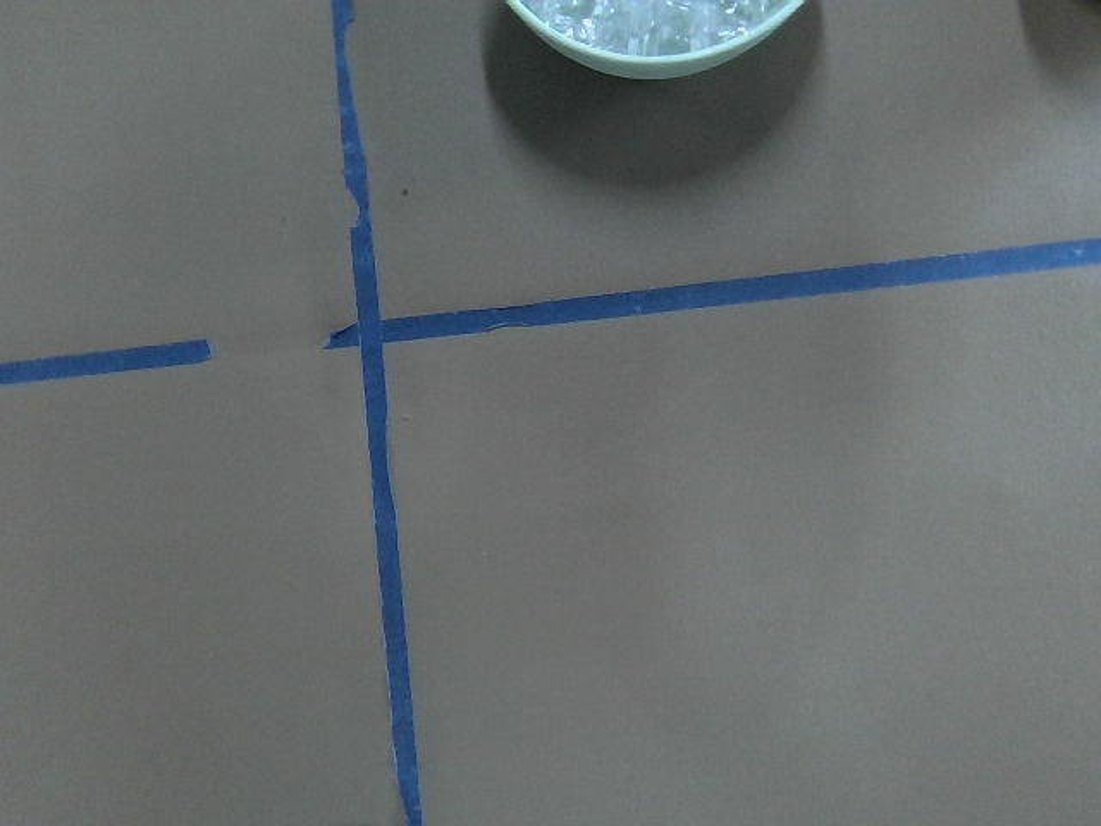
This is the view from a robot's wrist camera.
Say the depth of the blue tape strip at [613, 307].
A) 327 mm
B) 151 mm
A)
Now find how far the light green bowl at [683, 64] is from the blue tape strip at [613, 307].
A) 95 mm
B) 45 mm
A)
